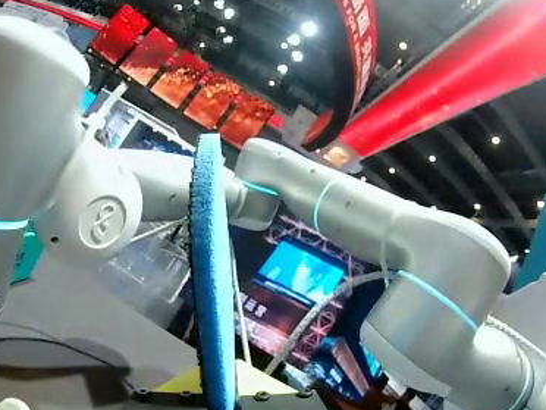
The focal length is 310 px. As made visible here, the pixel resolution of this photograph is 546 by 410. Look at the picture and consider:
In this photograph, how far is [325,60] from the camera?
5522mm

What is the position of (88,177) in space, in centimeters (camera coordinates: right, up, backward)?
(-13.5, 2.5, -20.2)

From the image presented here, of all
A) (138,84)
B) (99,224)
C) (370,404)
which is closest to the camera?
(99,224)

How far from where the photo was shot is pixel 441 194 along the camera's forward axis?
730.6 cm

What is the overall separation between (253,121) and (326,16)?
360.0 cm

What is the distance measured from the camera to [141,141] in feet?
22.238

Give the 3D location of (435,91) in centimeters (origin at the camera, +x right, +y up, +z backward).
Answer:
(243.3, 174.6, -398.5)

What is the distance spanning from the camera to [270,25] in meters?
5.353

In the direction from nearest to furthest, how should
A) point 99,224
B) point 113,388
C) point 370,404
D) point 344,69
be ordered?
point 99,224 < point 113,388 < point 370,404 < point 344,69

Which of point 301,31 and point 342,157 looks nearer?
point 301,31

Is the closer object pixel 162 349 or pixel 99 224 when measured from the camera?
pixel 99 224

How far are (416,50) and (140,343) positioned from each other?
18.153 feet

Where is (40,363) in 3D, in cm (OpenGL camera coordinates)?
(-41.0, -27.0, -38.2)

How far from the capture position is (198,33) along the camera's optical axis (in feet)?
21.510

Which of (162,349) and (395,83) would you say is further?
(395,83)

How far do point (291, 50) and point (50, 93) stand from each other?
640.7 centimetres

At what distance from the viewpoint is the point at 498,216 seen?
6193 mm

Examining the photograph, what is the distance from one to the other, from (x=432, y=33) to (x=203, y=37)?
5.143 m

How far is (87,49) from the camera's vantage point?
599.3 centimetres

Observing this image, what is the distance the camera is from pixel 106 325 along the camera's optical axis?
673 millimetres

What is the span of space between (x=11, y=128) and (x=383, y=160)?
7.950m

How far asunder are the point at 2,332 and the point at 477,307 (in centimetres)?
72.4

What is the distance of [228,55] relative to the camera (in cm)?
690.1
